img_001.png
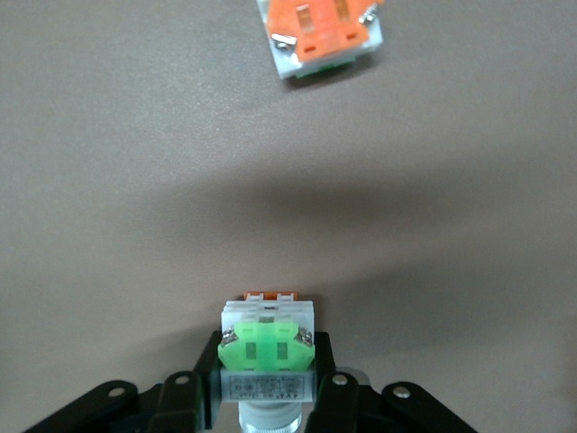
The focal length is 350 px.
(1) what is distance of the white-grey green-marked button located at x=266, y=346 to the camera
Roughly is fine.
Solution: 0.14 meters
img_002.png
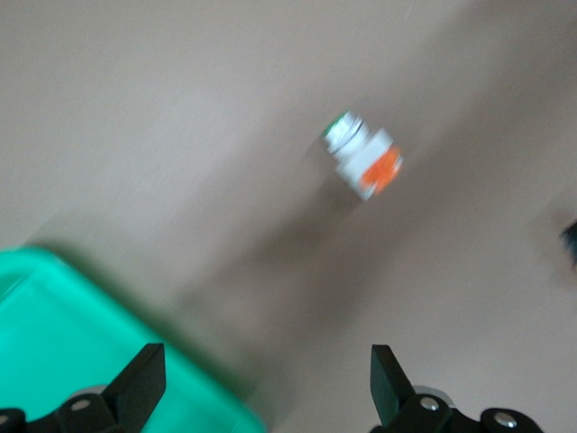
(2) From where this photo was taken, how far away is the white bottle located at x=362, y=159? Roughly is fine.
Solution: 0.28 meters
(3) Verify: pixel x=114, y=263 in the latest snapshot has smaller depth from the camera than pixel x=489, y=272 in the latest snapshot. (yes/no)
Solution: yes
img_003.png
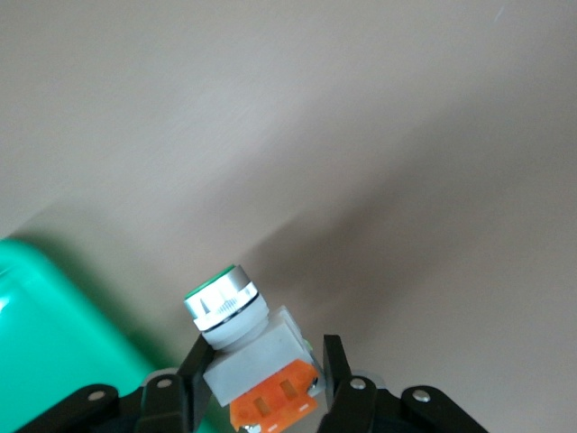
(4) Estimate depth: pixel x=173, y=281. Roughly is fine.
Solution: 0.25 meters
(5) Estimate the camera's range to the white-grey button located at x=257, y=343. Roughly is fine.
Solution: 0.13 meters
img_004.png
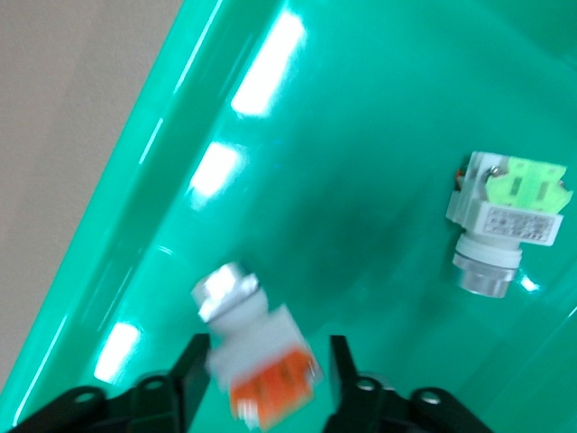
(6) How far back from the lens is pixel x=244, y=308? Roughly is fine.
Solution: 0.15 meters
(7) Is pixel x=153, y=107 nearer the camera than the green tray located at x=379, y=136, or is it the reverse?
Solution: pixel x=153, y=107
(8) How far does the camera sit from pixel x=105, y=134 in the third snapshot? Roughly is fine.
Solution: 0.22 meters
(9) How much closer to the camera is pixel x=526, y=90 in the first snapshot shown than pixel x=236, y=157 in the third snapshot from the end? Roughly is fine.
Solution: 0.14 meters
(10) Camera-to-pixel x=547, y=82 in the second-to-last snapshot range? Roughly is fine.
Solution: 0.23 meters
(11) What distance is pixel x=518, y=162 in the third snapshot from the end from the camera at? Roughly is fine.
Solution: 0.32 meters
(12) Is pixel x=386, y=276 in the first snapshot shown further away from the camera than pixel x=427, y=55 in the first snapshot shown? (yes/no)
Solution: yes
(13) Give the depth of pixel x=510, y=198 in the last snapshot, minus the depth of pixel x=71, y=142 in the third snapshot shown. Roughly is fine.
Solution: -0.08 meters
